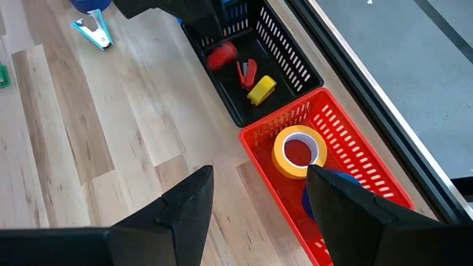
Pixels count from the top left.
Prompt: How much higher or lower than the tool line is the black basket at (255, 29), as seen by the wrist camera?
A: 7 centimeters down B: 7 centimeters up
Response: B

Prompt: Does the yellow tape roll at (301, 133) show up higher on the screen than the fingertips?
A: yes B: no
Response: A

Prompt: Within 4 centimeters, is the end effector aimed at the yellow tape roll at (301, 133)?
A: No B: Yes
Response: A

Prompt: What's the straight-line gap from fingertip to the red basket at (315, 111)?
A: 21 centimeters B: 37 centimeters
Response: A

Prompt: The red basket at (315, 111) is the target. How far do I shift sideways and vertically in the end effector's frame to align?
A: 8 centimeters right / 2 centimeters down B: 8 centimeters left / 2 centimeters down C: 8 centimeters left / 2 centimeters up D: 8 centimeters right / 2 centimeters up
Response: A

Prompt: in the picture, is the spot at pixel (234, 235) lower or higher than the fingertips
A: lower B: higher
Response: A

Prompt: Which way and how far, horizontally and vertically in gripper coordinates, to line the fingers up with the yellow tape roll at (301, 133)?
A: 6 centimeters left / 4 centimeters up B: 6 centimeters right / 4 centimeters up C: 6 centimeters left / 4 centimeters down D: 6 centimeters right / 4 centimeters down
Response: D

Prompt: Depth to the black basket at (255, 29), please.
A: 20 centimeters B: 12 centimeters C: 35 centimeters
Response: C

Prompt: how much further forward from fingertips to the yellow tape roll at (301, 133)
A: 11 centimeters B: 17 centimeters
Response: B

